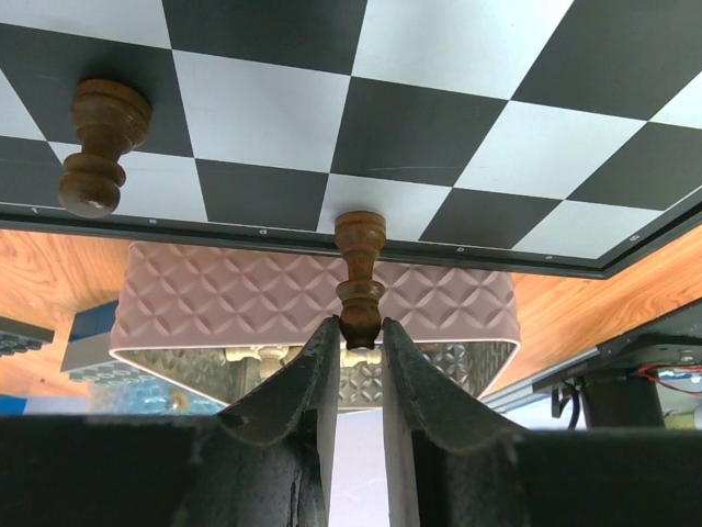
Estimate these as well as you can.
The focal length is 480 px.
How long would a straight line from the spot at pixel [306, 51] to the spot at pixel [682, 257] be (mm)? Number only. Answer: 216
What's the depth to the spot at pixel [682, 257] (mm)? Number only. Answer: 222
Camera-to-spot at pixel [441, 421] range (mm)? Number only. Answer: 71
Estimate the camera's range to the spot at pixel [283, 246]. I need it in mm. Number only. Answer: 170
